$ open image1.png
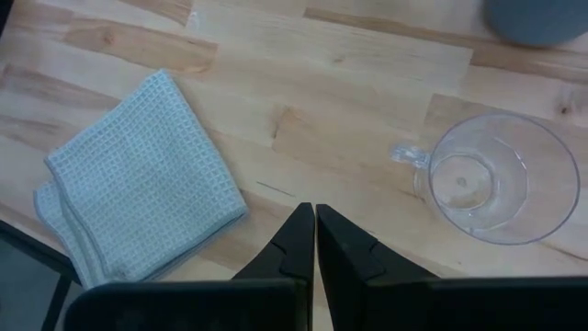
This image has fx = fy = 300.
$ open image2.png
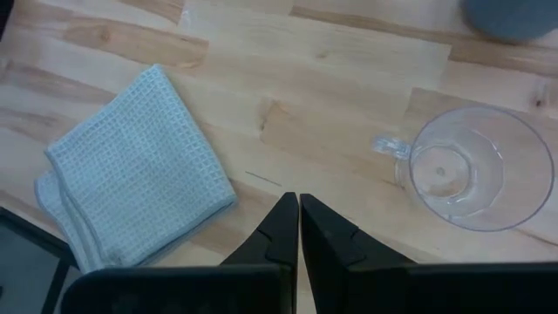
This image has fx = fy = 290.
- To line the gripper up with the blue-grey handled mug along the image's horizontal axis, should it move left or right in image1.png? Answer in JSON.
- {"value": "right"}
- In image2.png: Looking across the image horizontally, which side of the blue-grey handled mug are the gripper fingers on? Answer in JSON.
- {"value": "left"}
